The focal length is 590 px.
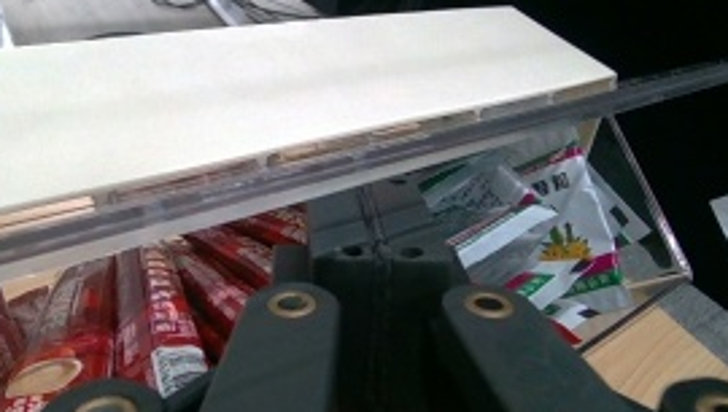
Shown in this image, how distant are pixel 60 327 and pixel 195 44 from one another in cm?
9.5

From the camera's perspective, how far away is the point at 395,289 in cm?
9.3

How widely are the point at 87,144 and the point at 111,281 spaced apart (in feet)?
0.19

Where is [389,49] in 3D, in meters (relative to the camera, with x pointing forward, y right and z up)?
(0.222, 0.009, 0.058)

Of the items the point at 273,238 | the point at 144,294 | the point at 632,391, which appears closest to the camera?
the point at 144,294

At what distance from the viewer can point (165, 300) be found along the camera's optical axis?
0.502 feet

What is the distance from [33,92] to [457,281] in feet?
0.40

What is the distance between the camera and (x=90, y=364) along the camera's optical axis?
0.13 meters

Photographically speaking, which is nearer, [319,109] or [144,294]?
[144,294]

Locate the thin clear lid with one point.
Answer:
[192,206]

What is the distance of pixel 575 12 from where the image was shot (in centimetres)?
138.3

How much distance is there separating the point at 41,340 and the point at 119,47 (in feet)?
0.29

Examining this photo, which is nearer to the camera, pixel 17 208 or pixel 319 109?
pixel 17 208

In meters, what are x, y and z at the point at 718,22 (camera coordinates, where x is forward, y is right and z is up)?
(1.186, 0.678, 0.352)

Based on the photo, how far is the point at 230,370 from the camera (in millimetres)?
64

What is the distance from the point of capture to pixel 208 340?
6.42 inches

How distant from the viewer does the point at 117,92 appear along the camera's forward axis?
0.16 meters

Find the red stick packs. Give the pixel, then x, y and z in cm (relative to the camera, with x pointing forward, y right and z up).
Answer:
[138, 316], at (14.7, -5.9, -2.9)

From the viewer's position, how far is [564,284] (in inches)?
8.81
